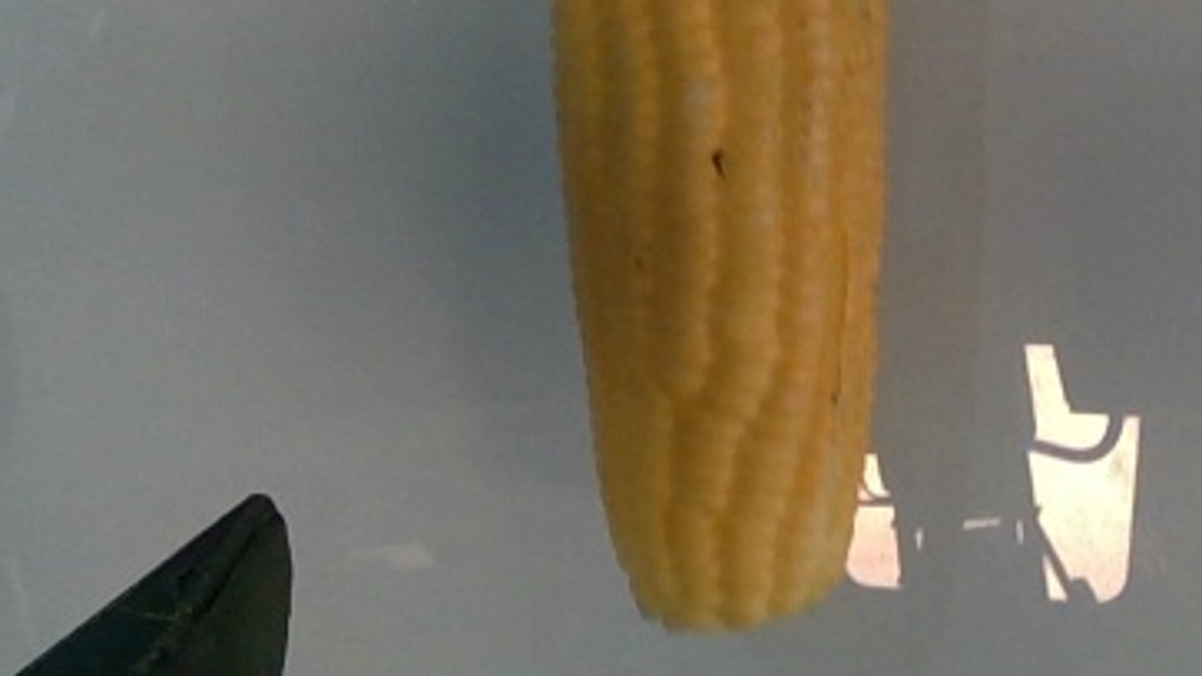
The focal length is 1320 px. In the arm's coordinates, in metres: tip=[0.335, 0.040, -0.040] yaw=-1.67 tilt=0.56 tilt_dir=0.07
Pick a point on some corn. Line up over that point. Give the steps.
Corn: pixel (713, 74)
Going straight down, the gripper lands at: (841, 432)
Error right in the image ≈ -0.017 m
Error up in the image ≈ 0.049 m
Image right, in the arm's axes = (cos(yaw), sin(yaw)) = (cos(-1.67), sin(-1.67)) = (-0.099, -0.995)
Image up, in the arm's axes = (-sin(yaw), cos(yaw)) = (0.995, -0.099)
Move = error right × image right + error up × image up = -0.017 × (-0.099, -0.995) + 0.049 × (0.995, -0.099) = (0.050, 0.012) m
New position = tip + move = (0.335, 0.040) + (0.050, 0.012) = (0.385, 0.052) m
Length of the move = √(0.050² + 0.012²) = 0.051 m
Lined up before moving (within 0.02 m)? 0.051 ≥ 0.02, so no
